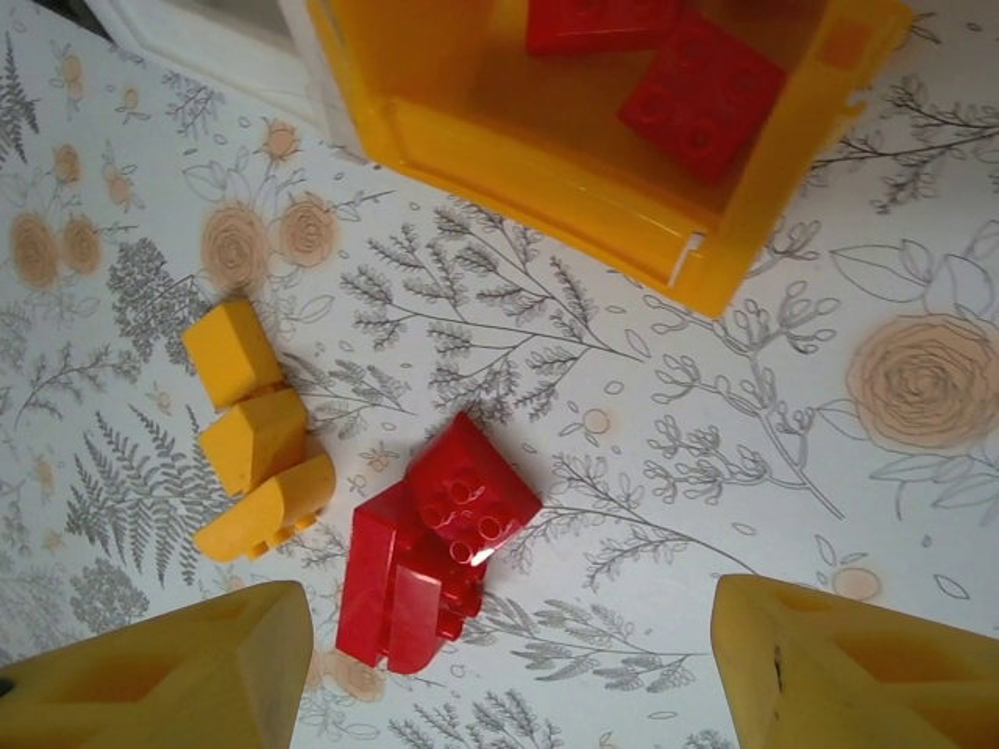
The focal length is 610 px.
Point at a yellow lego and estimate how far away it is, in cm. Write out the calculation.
Pixel: (227, 344)
Opposite edges: (212, 311), (249, 392)
Size in the image = √((249 - 212)² + (392 - 311)²) = 89 px
True size ≈ 3.8 cm
Distance = focal length · true size / size in the image = 610 · 3.8 / 89 = 26.0 cm
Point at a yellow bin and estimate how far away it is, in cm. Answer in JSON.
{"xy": [417, 69], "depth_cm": 17.6}
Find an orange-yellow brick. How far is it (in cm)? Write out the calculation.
Pixel: (255, 443)
Opposite edges: (211, 464), (307, 412)
Size in the image = √((307 - 211)² + (464 - 412)²) = 109 px
True size ≈ 4.3 cm
Distance = focal length · true size / size in the image = 610 · 4.3 / 109 = 24.1 cm
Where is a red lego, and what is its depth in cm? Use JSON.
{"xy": [709, 89], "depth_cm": 15.7}
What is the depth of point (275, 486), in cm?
23.7
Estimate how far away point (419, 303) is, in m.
0.23
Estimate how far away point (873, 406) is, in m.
0.18
